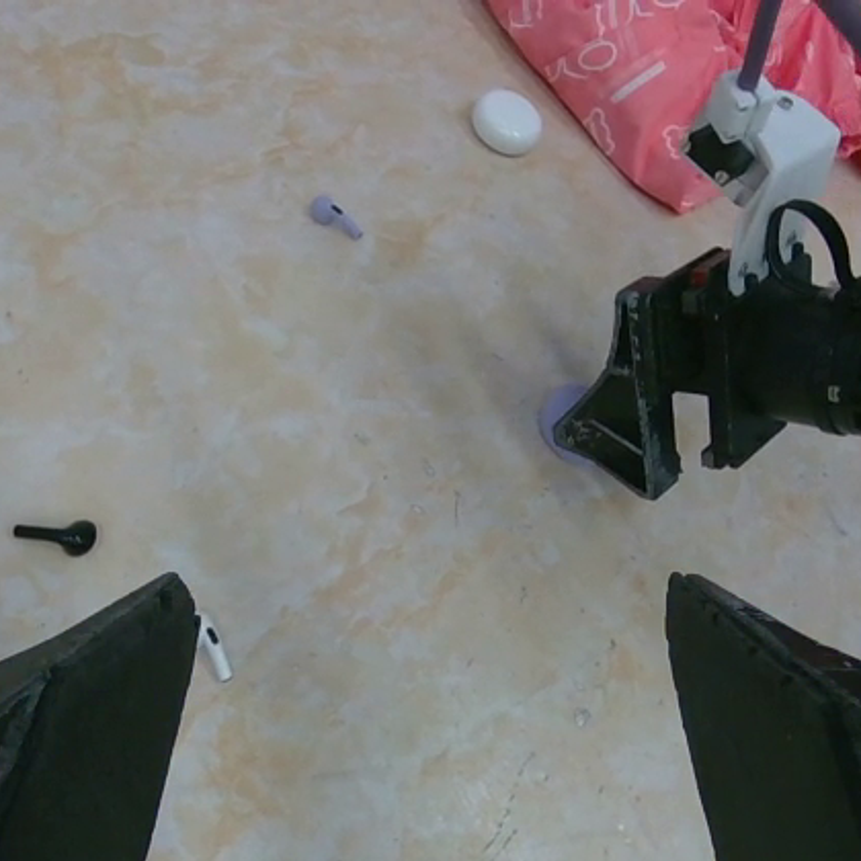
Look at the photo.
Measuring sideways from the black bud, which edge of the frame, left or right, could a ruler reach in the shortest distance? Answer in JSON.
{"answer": "left"}
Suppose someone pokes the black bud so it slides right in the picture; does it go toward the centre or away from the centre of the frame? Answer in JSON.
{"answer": "toward the centre"}
